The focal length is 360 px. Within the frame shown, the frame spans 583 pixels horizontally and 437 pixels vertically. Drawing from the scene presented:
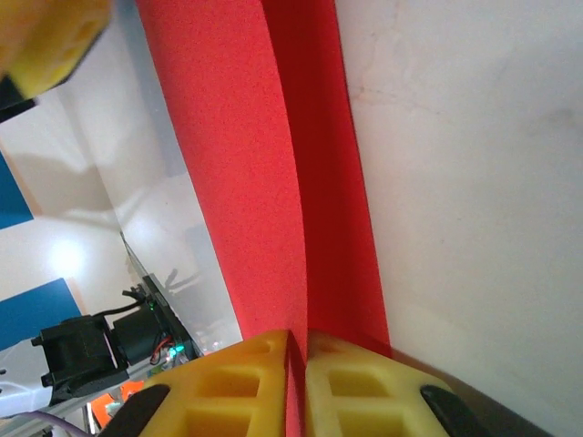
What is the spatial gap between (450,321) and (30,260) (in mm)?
769

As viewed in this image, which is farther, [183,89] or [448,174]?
[183,89]

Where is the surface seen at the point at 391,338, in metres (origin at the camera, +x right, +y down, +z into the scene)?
(0.023, 0.027, 0.080)

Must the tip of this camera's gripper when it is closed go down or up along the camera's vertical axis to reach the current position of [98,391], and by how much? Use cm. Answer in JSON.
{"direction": "down", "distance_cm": 16.8}

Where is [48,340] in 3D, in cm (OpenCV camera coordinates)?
(-26.9, 13.7, 39.6)

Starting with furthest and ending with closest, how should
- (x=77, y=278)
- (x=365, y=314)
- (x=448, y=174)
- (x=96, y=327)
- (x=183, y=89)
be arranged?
1. (x=77, y=278)
2. (x=96, y=327)
3. (x=183, y=89)
4. (x=365, y=314)
5. (x=448, y=174)

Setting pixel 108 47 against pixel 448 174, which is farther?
pixel 108 47

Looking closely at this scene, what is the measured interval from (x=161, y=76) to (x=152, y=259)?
32.5 cm

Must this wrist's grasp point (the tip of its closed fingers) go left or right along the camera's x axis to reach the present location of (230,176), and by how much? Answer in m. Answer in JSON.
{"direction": "left", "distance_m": 0.020}

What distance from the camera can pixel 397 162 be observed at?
0.060 m

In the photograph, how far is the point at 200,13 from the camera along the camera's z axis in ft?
0.297

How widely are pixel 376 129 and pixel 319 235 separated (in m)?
0.024

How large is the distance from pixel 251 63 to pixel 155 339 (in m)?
0.450

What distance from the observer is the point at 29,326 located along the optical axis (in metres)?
0.665

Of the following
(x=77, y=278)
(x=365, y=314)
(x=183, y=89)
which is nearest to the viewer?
(x=365, y=314)

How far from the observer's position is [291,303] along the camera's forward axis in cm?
9.3

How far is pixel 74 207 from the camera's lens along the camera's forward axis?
0.665 metres

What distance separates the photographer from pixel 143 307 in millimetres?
485

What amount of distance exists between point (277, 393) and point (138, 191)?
0.300 m

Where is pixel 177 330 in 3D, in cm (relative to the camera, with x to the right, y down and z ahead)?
(-13.3, 13.3, 42.2)

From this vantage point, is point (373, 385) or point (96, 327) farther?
point (96, 327)

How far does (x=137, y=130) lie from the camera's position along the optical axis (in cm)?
23.3

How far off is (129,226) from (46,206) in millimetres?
248

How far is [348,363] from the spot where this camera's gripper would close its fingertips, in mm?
25

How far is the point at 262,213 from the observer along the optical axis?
0.098m

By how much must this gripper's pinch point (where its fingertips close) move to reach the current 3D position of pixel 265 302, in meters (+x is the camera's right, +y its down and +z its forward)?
(-0.009, -0.006, 0.026)

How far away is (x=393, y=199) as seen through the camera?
64 millimetres
